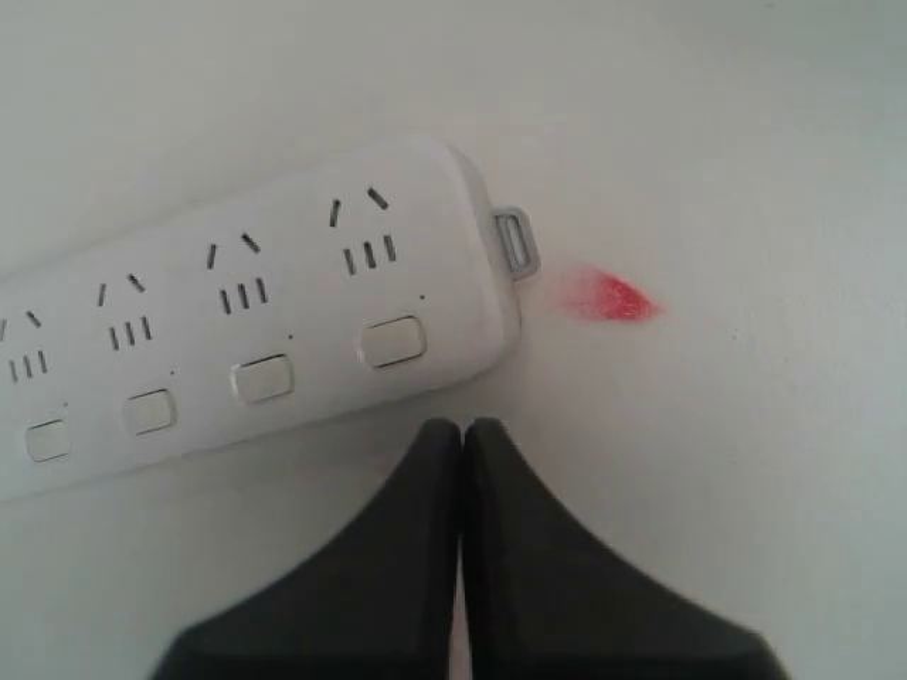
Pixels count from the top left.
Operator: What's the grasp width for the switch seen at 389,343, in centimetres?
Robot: A gripper closing on the switch seen at 389,343 needs an opening of about 1.1 cm.
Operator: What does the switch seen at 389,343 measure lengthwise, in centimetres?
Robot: In the real world, the longest dimension of the switch seen at 389,343 is about 1.8 cm.
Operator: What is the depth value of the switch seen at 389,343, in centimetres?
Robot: The switch seen at 389,343 is at a depth of 19.2 cm.
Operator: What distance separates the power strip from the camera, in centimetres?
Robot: In camera coordinates, the power strip has a depth of 19.6 cm.
